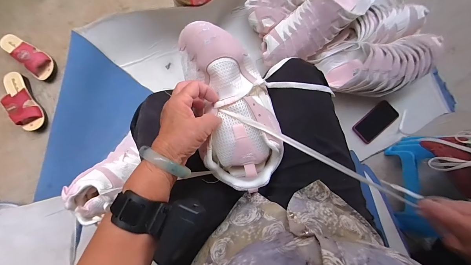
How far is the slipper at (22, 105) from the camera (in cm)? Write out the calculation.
Edges: (4, 75), (37, 129)
True span across the line of sight ≈ 21.8 cm
Span in the image = √((37 - 4)² + (129 - 75)²) = 63 px
Focal length ≈ 220 px
Distance from the camera = focal length × true span / span in the image = 220 × 21.8 / 63 = 76.1 cm
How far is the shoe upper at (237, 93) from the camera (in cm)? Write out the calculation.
Edges: (214, 24), (248, 192)
True span across the line of sight ≈ 25.6 cm
Span in the image = √((248 - 214)² + (192 - 24)²) = 171 px
Distance from the camera = focal length × true span / span in the image = 220 × 25.6 / 171 = 32.9 cm
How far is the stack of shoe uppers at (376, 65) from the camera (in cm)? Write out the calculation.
Edges: (310, 62), (443, 49)
True span across the line of sight ≈ 44.9 cm
Span in the image = √((443 - 310)² + (62 - 49)²) = 134 px
Distance from the camera = focal length × true span / span in the image = 220 × 44.9 / 134 = 73.7 cm
